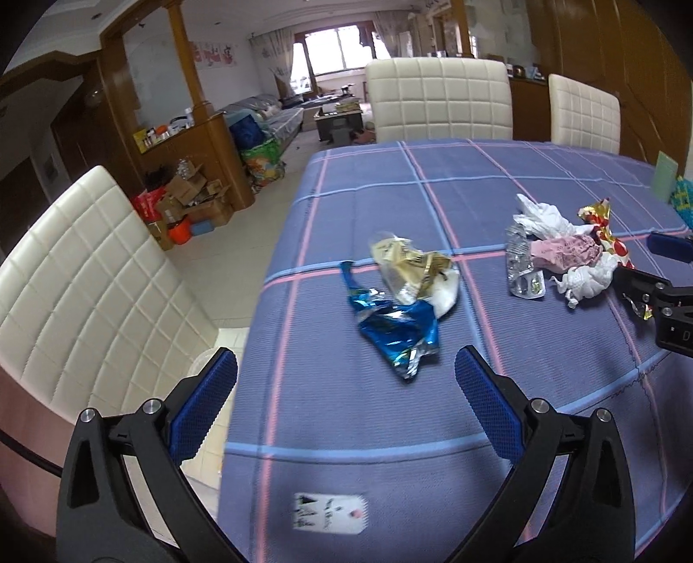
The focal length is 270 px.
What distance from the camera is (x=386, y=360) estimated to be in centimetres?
18.1

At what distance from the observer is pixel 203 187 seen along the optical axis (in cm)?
190.2

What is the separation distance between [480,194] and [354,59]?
5896 millimetres

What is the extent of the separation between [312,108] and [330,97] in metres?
0.746

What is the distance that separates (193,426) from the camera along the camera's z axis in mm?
65

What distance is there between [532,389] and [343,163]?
452 millimetres

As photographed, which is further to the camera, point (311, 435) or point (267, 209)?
point (267, 209)

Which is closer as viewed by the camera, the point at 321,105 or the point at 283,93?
the point at 321,105

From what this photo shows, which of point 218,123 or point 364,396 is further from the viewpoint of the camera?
point 218,123

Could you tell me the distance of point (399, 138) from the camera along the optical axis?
0.607m

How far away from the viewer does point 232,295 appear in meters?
1.420

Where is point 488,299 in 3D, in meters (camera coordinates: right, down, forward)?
(0.118, 0.017, 0.199)

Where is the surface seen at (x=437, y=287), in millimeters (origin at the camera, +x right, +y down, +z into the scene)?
(71, 7, 197)

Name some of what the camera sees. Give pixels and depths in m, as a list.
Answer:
- blue wrapper (396,328): 0.176 m
- table (477,186): 0.330 m

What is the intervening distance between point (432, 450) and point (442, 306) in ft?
0.345

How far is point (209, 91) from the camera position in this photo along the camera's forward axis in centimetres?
267.6

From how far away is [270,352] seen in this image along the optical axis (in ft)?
0.663

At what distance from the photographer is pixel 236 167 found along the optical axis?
6.523ft
